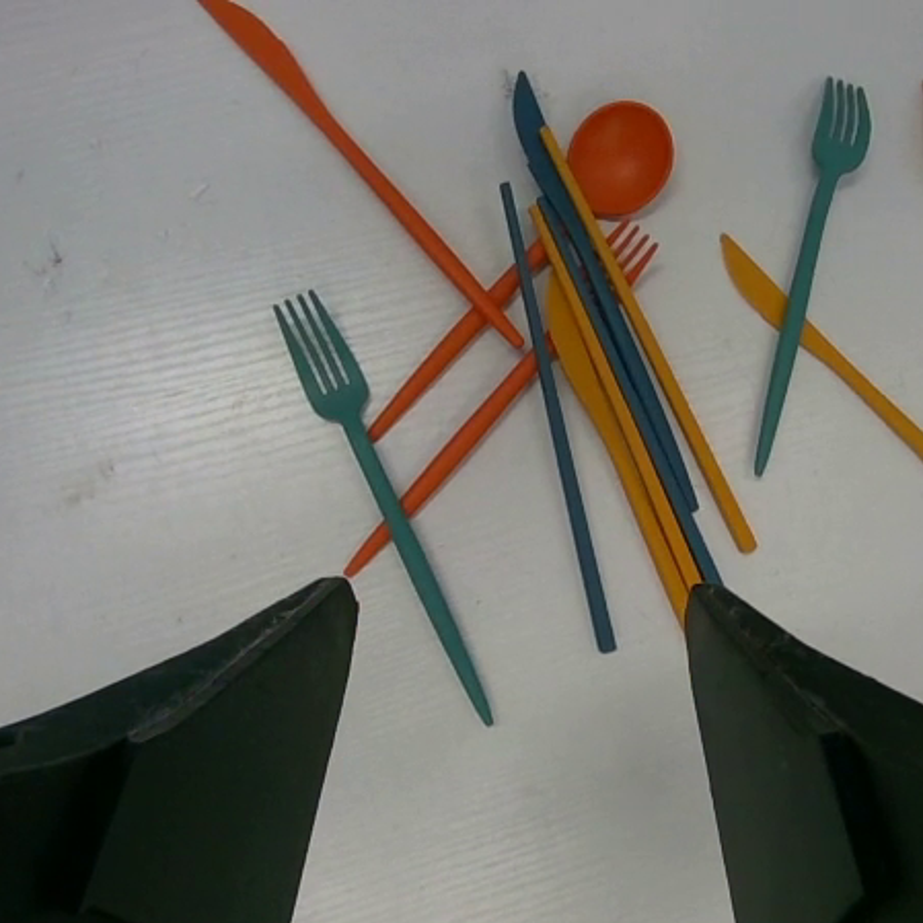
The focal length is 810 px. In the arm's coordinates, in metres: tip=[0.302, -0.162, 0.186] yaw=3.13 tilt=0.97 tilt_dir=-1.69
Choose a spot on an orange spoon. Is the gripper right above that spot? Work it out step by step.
Orange spoon: pixel (623, 153)
Spot straight below the gripper: (466, 583)
Error right in the image: about 0.058 m
Error up in the image: about 0.171 m
Image right, in the arm's axes = (cos(yaw), sin(yaw)) = (cos(3.13), sin(3.13)) = (-1.000, 0.012)
Image up, in the arm's axes = (-sin(yaw), cos(yaw)) = (-0.012, -1.000)
Move = error right * image right + error up * image up = 0.058 * (-1.000, 0.012) + 0.171 * (-0.012, -1.000) = (-0.060, -0.170) m
New position = tip + move = (0.302, -0.162) + (-0.060, -0.170) = (0.242, -0.332) m
Distance to move = sqrt((-0.060)^2 + (-0.170)^2) = 0.180 m
Lined up (within 0.02 m)? 0.180 >= 0.02, so no
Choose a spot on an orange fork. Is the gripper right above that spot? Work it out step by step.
Orange fork: pixel (628, 241)
Spot straight below the gripper: (466, 583)
Error right in the image: about 0.061 m
Error up in the image: about 0.136 m
Image right, in the arm's axes = (cos(yaw), sin(yaw)) = (cos(3.13), sin(3.13)) = (-1.000, 0.012)
Image up, in the arm's axes = (-sin(yaw), cos(yaw)) = (-0.012, -1.000)
Move = error right * image right + error up * image up = 0.061 * (-1.000, 0.012) + 0.136 * (-0.012, -1.000) = (-0.063, -0.135) m
New position = tip + move = (0.302, -0.162) + (-0.063, -0.135) = (0.239, -0.297) m
Distance to move = sqrt((-0.063)^2 + (-0.135)^2) = 0.149 m
Lined up (within 0.02 m)? 0.149 >= 0.02, so no
